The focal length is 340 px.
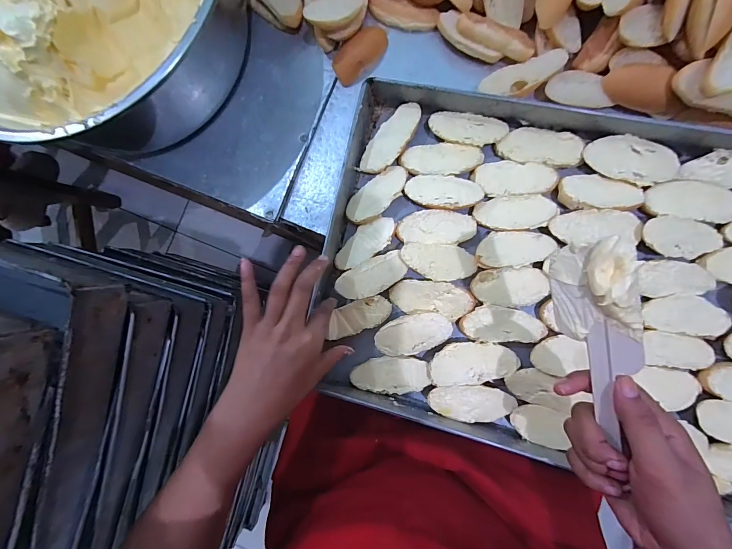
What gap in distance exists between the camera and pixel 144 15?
0.376m

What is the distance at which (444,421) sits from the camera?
37.2cm

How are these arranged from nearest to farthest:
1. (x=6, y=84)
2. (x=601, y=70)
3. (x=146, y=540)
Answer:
(x=146, y=540)
(x=6, y=84)
(x=601, y=70)

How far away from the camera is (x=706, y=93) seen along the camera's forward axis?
33.2 centimetres

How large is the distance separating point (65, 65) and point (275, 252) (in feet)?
2.494

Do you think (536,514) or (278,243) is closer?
(536,514)

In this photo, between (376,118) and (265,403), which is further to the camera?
(376,118)

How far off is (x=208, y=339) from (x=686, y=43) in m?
0.655

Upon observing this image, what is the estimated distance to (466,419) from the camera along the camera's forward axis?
1.227 feet

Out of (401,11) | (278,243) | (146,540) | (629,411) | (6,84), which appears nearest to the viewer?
(629,411)

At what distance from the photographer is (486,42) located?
409 mm

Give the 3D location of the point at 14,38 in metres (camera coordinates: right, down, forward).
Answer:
(-0.317, -0.212, 0.307)

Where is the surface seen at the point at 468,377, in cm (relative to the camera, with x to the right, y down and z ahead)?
(11.2, 11.3, 37.5)

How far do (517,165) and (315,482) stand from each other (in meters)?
0.439

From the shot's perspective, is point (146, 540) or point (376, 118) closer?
point (146, 540)

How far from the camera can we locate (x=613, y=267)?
21.3 centimetres

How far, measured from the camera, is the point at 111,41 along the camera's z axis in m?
0.371

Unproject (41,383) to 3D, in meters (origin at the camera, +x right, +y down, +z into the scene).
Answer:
(-0.256, 0.085, 0.268)

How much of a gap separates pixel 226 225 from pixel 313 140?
75.2cm

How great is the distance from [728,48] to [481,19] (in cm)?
24.3

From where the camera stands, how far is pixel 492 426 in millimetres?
379

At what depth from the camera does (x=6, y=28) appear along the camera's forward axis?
300 millimetres

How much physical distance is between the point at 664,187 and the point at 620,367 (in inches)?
10.39
